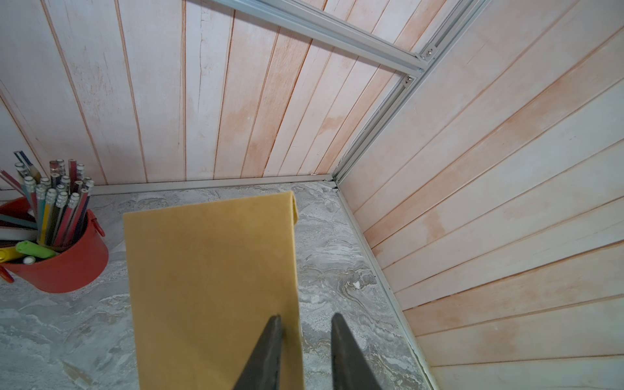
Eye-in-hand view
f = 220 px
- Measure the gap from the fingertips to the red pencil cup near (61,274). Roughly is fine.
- Approx. 38 centimeters
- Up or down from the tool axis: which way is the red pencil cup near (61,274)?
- Down
